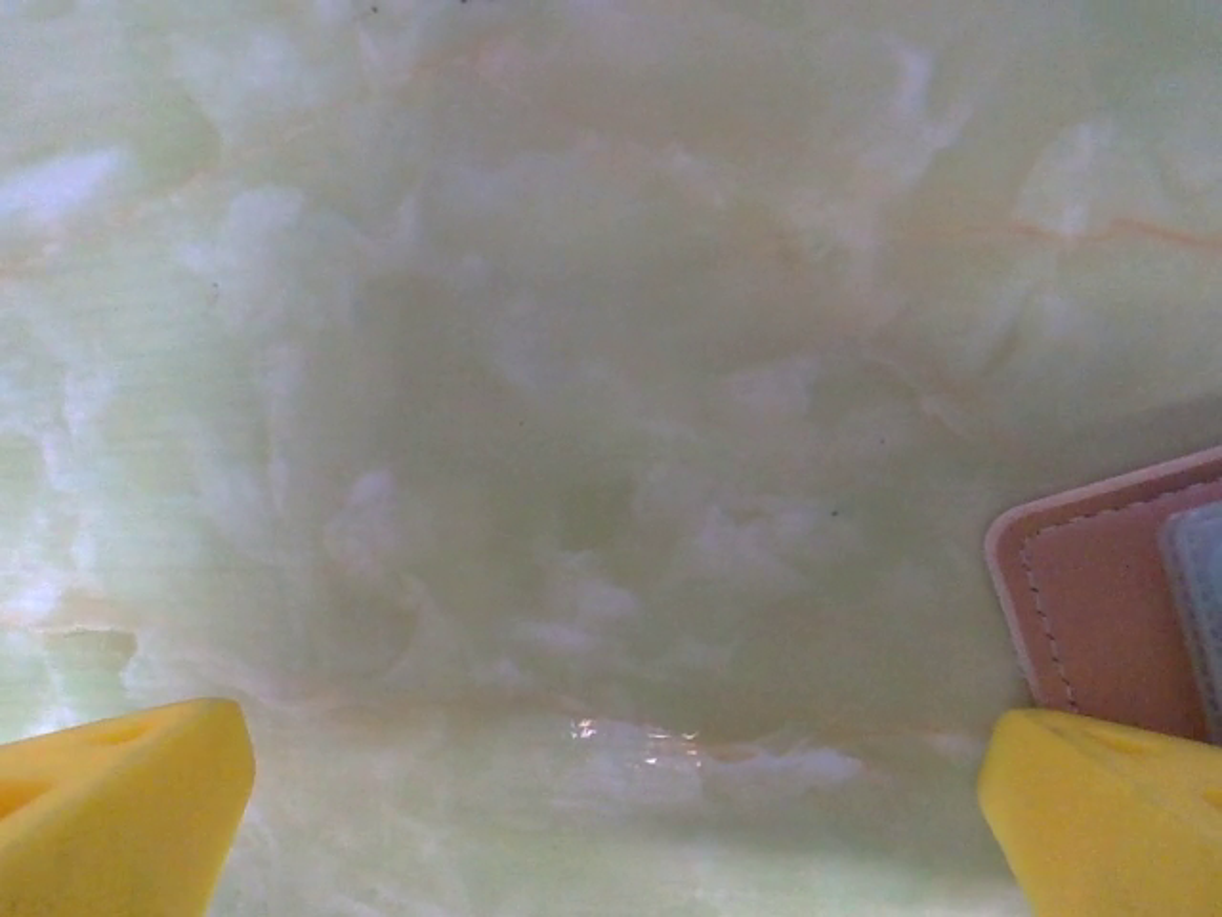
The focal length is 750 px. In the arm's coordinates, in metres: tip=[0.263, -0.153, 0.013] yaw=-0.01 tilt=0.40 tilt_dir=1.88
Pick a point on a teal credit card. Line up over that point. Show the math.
Teal credit card: pixel (1190, 539)
Where the gripper would land: (622, 682)
Offset right in the picture: about 0.065 m
Offset up in the picture: about 0.023 m
Picture right, in the arm's axes = (cos(yaw), sin(yaw)) = (cos(-0.01), sin(-0.01)) = (1.000, -0.010)
Picture up, in the arm's axes = (-sin(yaw), cos(yaw)) = (0.010, 1.000)
Move = offset right * picture right + offset up * picture up = 0.065 * (1.000, -0.010) + 0.023 * (0.010, 1.000) = (0.065, 0.022) m
Target = tip + move = (0.263, -0.153) + (0.065, 0.022) = (0.328, -0.131) m
Distance to move = sqrt(0.065^2 + 0.022^2) = 0.069 m
Lined up before the move (within 0.02 m)? 0.069 >= 0.02, so no
